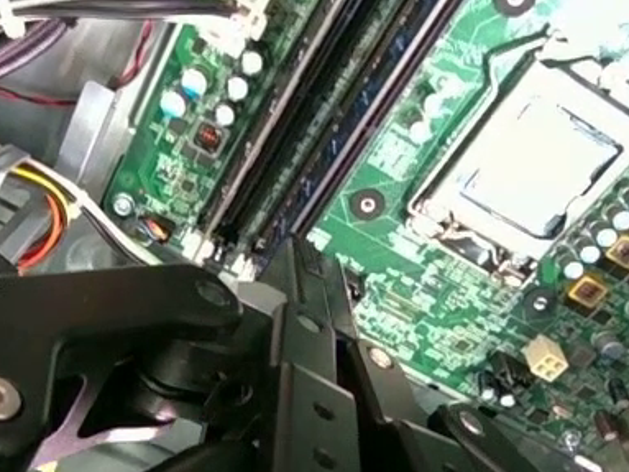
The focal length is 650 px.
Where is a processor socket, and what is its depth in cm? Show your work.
Location: (547, 145)
Endpoints: (458, 252), (595, 90)
Span in pixels = sqrt((595 - 458)^2 + (252 - 90)^2) = 212 px
Real span: about 6.4 cm
Depth = focal length * real span / span in pixels = 650 * 6.4 / 212 = 19.6 cm
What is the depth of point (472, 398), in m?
0.267
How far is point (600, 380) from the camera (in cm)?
25.5
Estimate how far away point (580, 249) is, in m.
0.218
